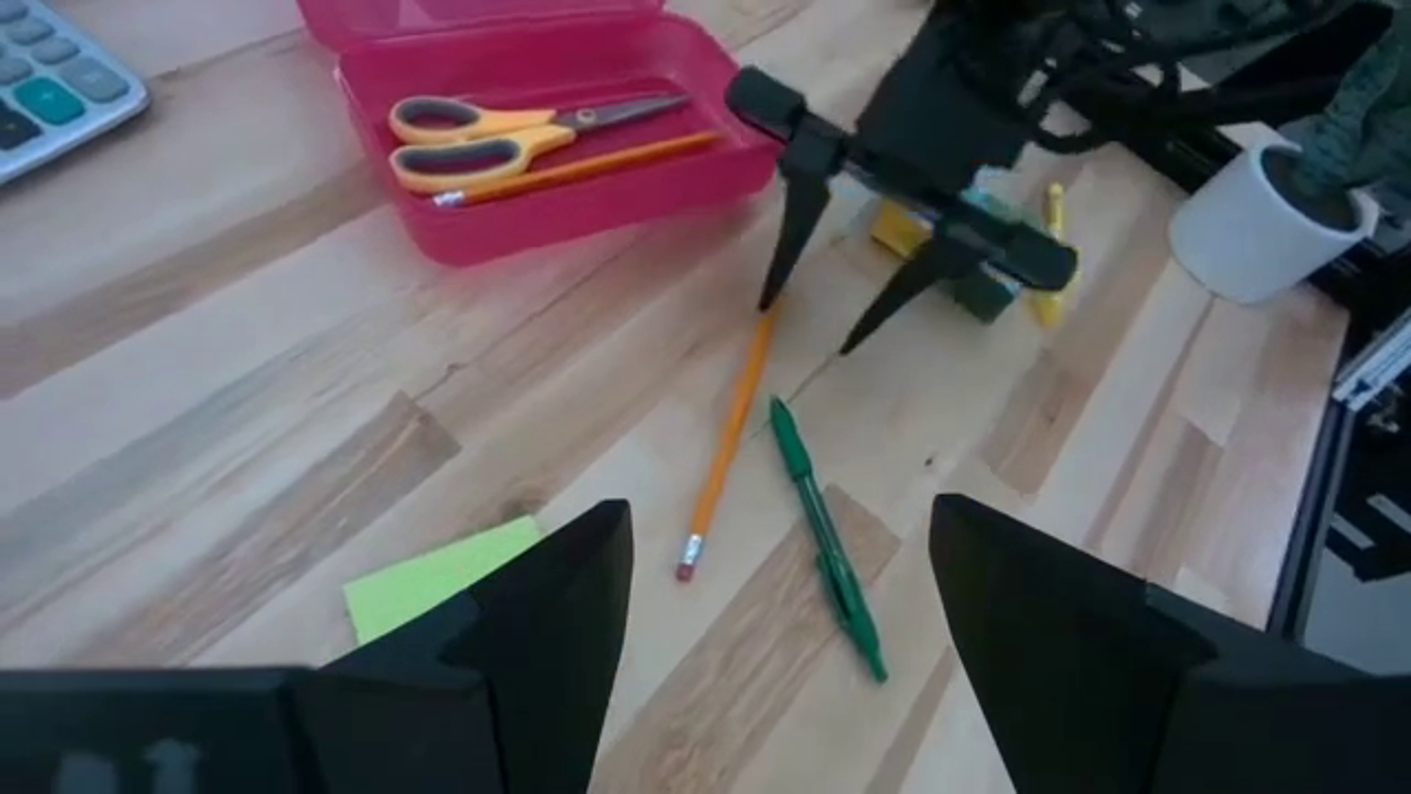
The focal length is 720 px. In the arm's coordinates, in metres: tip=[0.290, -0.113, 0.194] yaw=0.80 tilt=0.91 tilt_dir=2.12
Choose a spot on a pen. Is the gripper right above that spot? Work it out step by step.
Pen: at (841, 581)
Going straight down, the gripper lands at: (577, 704)
Offset right in the image ≈ 0.114 m
Offset up in the image ≈ 0.056 m
Image right, in the arm's axes = (cos(yaw), sin(yaw)) = (cos(0.80), sin(0.80)) = (0.697, 0.717)
Image up, in the arm's axes = (-sin(yaw), cos(yaw)) = (-0.717, 0.697)
Move = offset right × image right + offset up × image up = 0.114 × (0.697, 0.717) + 0.056 × (-0.717, 0.697) = (0.039, 0.121) m
Goal = tip + move = (0.290, -0.113) + (0.039, 0.121) = (0.329, 0.008) m
Length of the move = √(0.039² + 0.121²) = 0.127 m
Lined up (within 0.02 m)? 0.127 ≥ 0.02, so no
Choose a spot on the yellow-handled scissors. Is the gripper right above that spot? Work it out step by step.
Yellow-handled scissors: at (472, 151)
Going straight down, the gripper lands at: (577, 704)
Offset right in the image ≈ -0.085 m
Offset up in the image ≈ 0.274 m
Image right, in the arm's axes = (cos(yaw), sin(yaw)) = (cos(0.80), sin(0.80)) = (0.697, 0.717)
Image up, in the arm's axes = (-sin(yaw), cos(yaw)) = (-0.717, 0.697)
Move = offset right × image right + offset up × image up = -0.085 × (0.697, 0.717) + 0.274 × (-0.717, 0.697) = (-0.256, 0.130) m
Goal = tip + move = (0.290, -0.113) + (-0.256, 0.130) = (0.034, 0.017) m
Length of the move = √((-0.256)² + 0.130²) = 0.287 m
Lined up (within 0.02 m)? 0.287 ≥ 0.02, so no
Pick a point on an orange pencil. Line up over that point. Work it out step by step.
Orange pencil: at (746, 384)
Going straight down, the gripper lands at: (577, 704)
Offset right in the image ≈ 0.072 m
Offset up in the image ≈ 0.157 m
Image right, in the arm's axes = (cos(yaw), sin(yaw)) = (cos(0.80), sin(0.80)) = (0.697, 0.717)
Image up, in the arm's axes = (-sin(yaw), cos(yaw)) = (-0.717, 0.697)
Move = offset right × image right + offset up × image up = 0.072 × (0.697, 0.717) + 0.157 × (-0.717, 0.697) = (-0.062, 0.161) m
Goal = tip + move = (0.290, -0.113) + (-0.062, 0.161) = (0.228, 0.048) m
Length of the move = √((-0.062)² + 0.161²) = 0.173 m
Lined up to begin with (within 0.02 m)? 0.173 ≥ 0.02, so no
